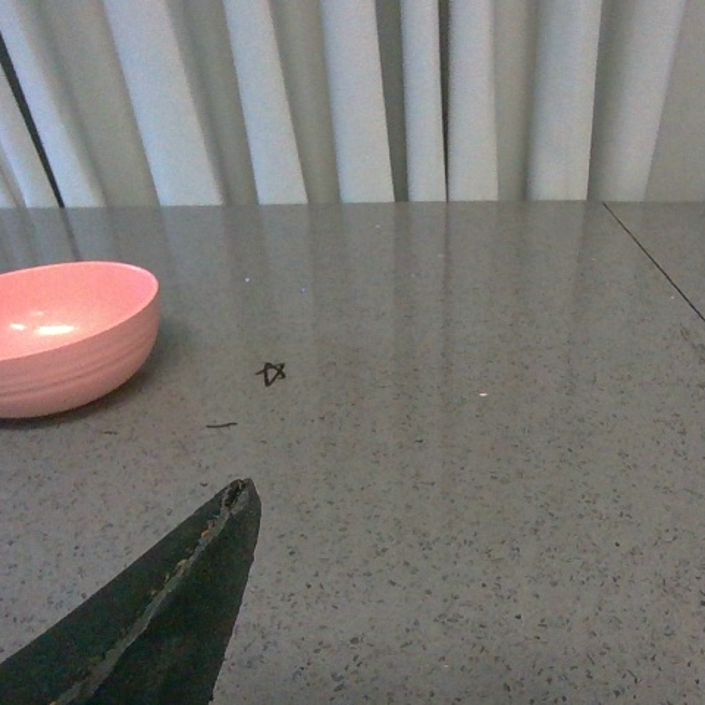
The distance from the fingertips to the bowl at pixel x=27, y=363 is 27.9 cm.
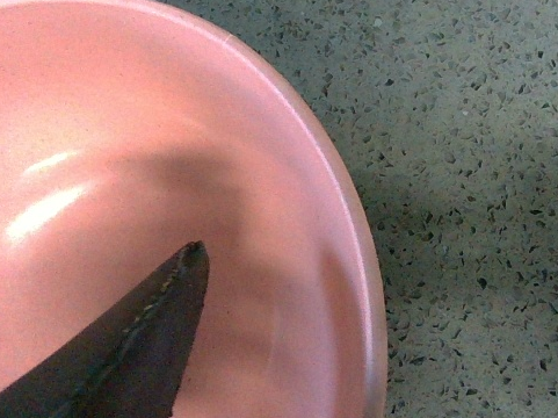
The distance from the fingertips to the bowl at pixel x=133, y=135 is 7.6 cm.
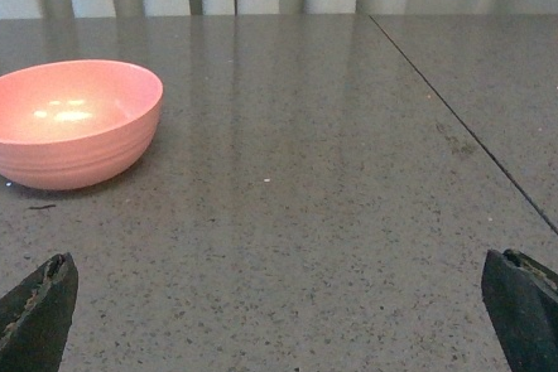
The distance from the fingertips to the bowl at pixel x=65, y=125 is 33.3 cm.
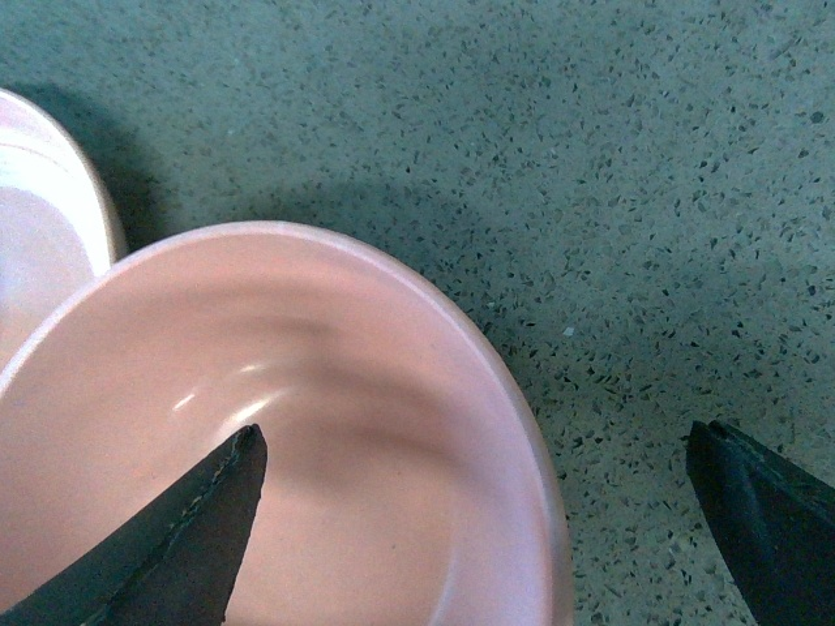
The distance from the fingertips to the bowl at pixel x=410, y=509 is 5.1 cm.
